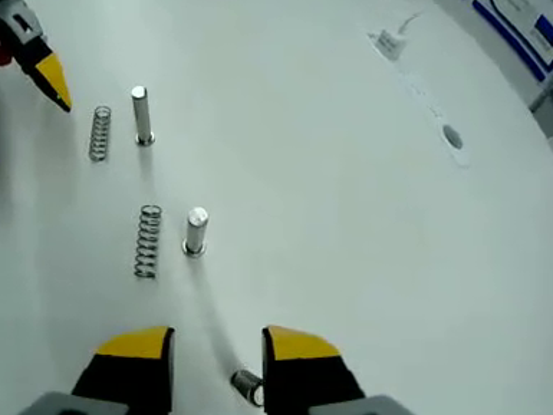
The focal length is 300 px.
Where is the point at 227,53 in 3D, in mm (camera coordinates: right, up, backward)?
(-51, 175, -312)

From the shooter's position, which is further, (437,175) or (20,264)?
(437,175)

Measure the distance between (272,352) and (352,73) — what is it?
1.192ft

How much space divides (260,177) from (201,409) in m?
0.19

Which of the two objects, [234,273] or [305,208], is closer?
[234,273]

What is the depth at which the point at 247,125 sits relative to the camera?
273 millimetres

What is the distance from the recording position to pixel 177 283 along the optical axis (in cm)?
19.8

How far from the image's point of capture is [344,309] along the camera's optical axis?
226mm

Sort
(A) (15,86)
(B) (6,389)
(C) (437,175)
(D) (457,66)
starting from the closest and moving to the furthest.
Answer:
(B) (6,389)
(A) (15,86)
(C) (437,175)
(D) (457,66)

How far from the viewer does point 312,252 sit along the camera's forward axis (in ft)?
0.78

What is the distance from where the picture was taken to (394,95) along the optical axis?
0.37 m

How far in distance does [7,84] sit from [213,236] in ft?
0.95

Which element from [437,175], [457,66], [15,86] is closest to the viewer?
[15,86]

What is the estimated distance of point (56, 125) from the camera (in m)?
0.22

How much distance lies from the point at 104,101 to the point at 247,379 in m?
0.27

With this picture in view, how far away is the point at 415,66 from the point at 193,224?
0.46 meters

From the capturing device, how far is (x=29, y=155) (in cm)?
19.6

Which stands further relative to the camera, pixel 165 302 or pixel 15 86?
pixel 15 86

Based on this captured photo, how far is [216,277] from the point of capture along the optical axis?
20.8 centimetres

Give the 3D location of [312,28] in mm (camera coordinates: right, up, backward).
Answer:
(63, 259, -389)

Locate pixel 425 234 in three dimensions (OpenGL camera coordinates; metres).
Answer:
(0.153, -0.029, -0.282)

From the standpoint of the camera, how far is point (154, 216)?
0.21 m

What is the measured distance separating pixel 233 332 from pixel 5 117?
29.5 centimetres
